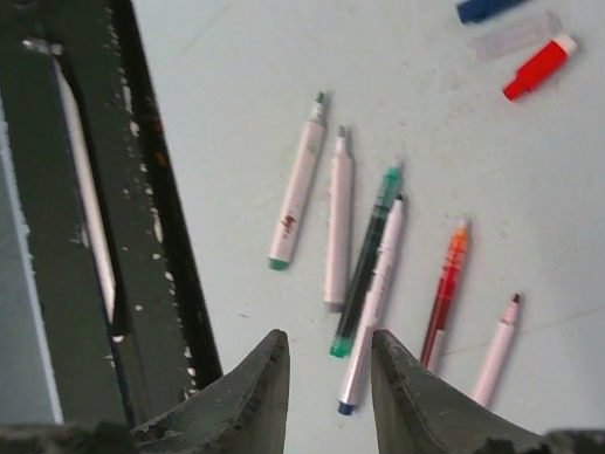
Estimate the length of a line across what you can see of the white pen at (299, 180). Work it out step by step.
True size ~ 11.4 cm
Endpoints: (276, 270), (323, 94)
Apparent size = sqrt((323 - 276)**2 + (270 - 94)**2) = 182 px
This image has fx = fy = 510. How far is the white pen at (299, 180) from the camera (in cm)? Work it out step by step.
Depth = focal length * true size / apparent size = 510 * 11.4 / 182 = 31.9 cm
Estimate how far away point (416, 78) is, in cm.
29.5
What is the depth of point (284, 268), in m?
0.32
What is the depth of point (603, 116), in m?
0.26
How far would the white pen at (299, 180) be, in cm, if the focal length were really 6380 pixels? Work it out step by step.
Depth = focal length * true size / apparent size = 6380 * 11.4 / 182 = 399.6 cm
